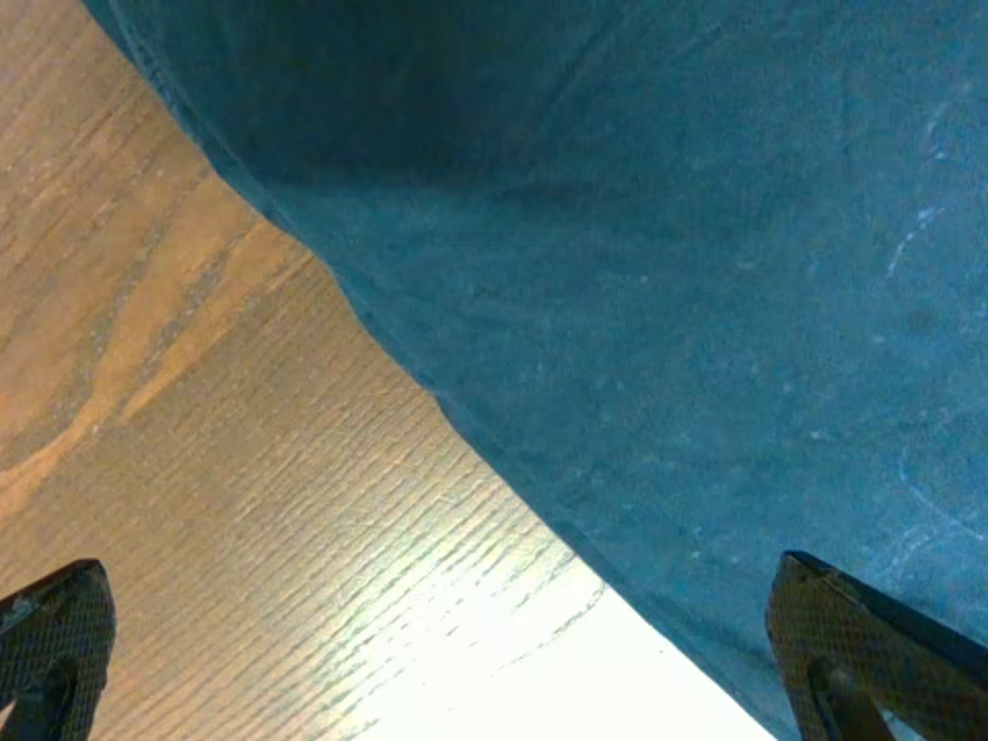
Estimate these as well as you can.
* **Image vertical correction to aim the fingers at the navy garment located at x=698, y=225:** Up
* **fingertip-to-navy garment located at x=698, y=225 lateral offset:** Right: 8.7 cm
* **end effector to the navy garment located at x=698, y=225 axial:** 15.0 cm
